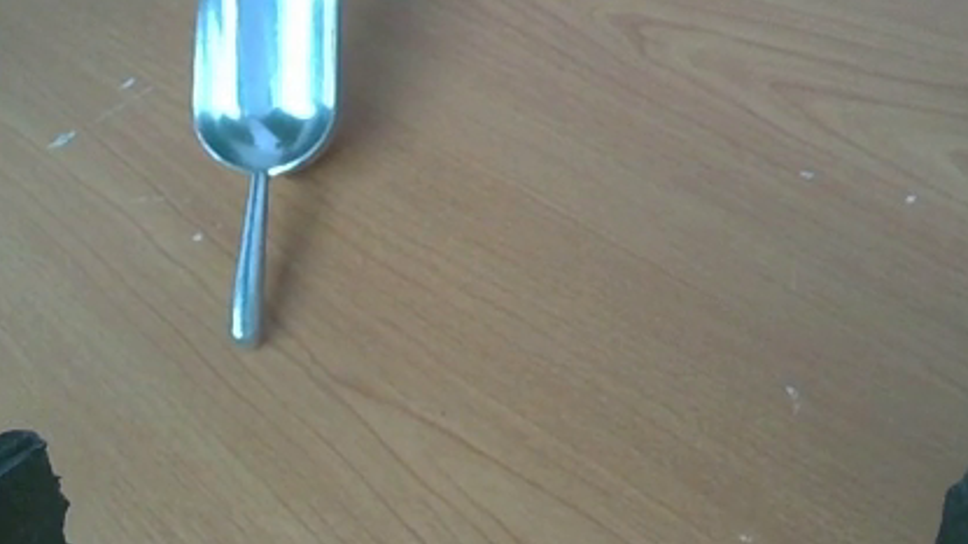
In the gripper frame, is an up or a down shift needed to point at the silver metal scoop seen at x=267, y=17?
down

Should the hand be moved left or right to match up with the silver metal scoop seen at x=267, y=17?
left

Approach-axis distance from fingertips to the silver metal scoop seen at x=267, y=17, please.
11.2 in

